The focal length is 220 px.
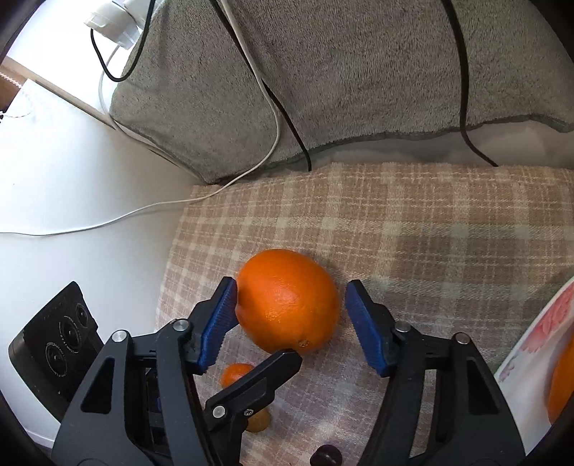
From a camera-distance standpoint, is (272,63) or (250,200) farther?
(250,200)

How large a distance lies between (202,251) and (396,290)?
0.756 feet

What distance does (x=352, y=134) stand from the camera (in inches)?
6.41

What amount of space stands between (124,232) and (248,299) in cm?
26.6

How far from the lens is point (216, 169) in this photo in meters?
0.30

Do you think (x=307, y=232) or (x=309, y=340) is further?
(x=307, y=232)

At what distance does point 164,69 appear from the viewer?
0.402 ft

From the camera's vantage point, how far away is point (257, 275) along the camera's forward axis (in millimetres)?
122

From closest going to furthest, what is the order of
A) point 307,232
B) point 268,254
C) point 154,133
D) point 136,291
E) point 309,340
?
point 309,340 → point 268,254 → point 307,232 → point 154,133 → point 136,291

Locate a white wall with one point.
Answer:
(72, 180)

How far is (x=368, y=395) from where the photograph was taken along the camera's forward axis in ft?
0.35

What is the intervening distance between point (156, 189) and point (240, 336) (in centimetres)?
25.4

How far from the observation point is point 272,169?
0.25 meters

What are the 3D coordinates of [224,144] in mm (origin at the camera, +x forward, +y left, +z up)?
(232, 74, 93)

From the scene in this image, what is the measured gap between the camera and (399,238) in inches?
5.32

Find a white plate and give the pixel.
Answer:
(527, 362)

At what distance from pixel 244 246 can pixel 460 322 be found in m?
0.20

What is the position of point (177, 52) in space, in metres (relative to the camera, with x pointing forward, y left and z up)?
(0.106, 0.080, 0.125)

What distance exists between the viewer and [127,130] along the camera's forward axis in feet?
0.75
